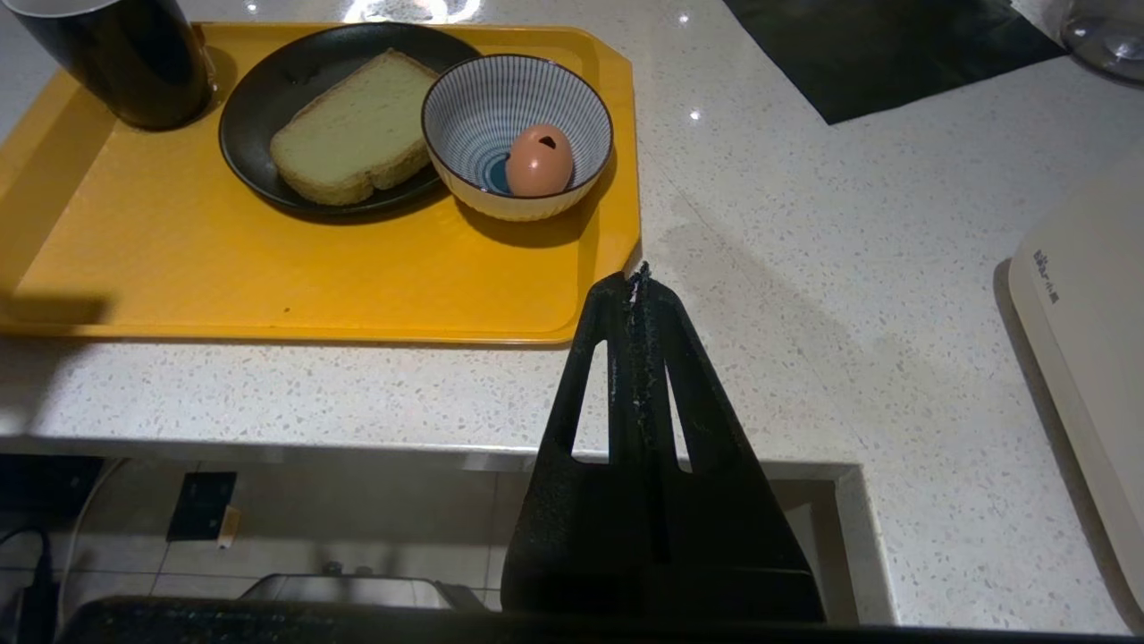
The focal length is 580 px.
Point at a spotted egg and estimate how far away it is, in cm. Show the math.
Location: (541, 161)
Opposite edges: (538, 125), (538, 198)
Size in the image = 198 - 125 = 73 px
True size ≈ 4.4 cm
Distance = focal length * true size / size in the image = 580 * 4.4 / 73 = 35.0 cm
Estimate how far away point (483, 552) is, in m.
1.107
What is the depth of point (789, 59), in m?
0.496
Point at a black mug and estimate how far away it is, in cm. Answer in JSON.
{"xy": [126, 63], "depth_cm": 38.4}
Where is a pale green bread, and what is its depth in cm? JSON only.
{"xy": [357, 130], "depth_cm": 39.9}
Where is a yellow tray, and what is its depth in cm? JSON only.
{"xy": [269, 286], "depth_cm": 36.7}
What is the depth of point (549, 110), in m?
0.385
